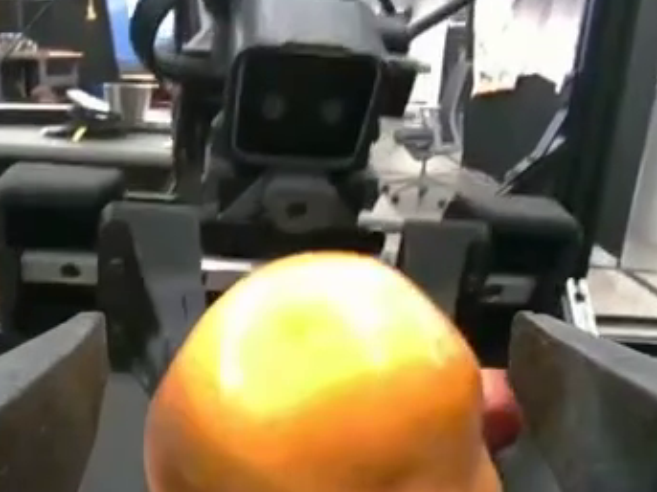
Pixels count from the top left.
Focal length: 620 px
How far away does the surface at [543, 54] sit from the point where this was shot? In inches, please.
Looks like 140.6 in.
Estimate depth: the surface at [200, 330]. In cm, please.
Approximately 10.6 cm.
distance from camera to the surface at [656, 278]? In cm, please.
Maybe 373.3 cm.
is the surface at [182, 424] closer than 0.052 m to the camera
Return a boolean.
False
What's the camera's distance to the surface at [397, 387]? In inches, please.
Roughly 3.7 in.
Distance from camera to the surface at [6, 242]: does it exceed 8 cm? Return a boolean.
True
